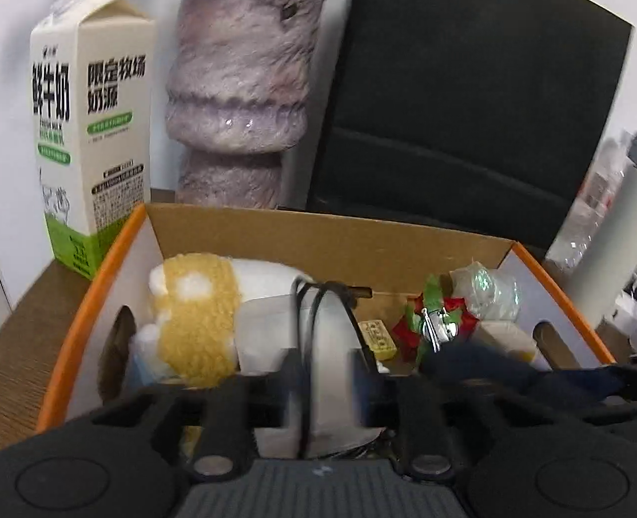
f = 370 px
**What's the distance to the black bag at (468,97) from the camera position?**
27.3 centimetres.

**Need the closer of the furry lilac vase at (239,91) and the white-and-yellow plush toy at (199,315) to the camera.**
The white-and-yellow plush toy.

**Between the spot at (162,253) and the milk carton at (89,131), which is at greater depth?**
The spot at (162,253).

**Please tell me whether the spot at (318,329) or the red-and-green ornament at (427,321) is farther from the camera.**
The red-and-green ornament at (427,321).

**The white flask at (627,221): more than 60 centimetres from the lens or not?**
Nope.

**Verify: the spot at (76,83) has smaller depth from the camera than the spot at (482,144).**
Yep.

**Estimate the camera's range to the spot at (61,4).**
16.4 centimetres.

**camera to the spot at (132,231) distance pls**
22.1 centimetres.

